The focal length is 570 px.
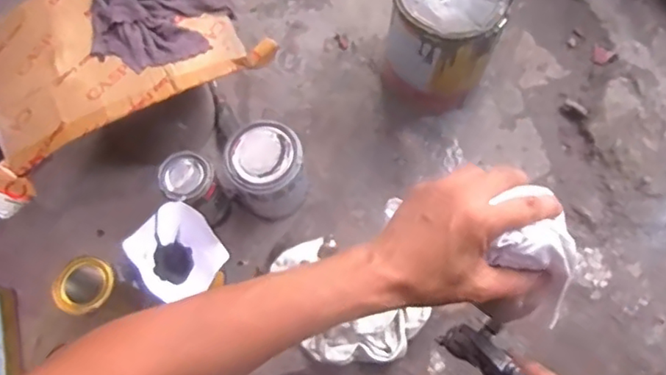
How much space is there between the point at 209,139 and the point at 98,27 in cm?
23.8

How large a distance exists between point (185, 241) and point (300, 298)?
33.9 centimetres

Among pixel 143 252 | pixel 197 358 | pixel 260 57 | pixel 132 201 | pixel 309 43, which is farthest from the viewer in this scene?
pixel 309 43

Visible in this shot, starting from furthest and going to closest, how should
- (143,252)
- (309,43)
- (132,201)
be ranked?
(309,43) → (132,201) → (143,252)

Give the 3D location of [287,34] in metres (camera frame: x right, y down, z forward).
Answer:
(-0.079, -0.266, 0.984)

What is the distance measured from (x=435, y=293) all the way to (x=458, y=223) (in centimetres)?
5.5

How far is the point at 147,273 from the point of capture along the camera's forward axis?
681mm

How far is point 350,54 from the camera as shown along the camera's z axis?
0.98m

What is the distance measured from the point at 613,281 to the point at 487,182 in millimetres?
500

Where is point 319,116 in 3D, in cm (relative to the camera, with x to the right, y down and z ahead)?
(-2.2, -11.8, 94.3)

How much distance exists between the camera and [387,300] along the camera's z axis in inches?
17.09

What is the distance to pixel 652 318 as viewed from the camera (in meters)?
0.82

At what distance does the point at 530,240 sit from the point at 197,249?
1.472 ft

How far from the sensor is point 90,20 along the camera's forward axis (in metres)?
0.75

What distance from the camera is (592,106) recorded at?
920mm

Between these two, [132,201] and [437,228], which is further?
[132,201]

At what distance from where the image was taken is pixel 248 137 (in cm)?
77.2

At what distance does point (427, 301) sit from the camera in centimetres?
44.0

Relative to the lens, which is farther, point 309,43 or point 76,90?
point 309,43

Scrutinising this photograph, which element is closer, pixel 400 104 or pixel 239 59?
pixel 239 59

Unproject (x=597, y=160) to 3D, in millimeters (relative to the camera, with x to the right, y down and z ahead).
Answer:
(412, -43, 880)

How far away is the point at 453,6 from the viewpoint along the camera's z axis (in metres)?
0.77

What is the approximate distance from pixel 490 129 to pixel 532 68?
5.58 inches
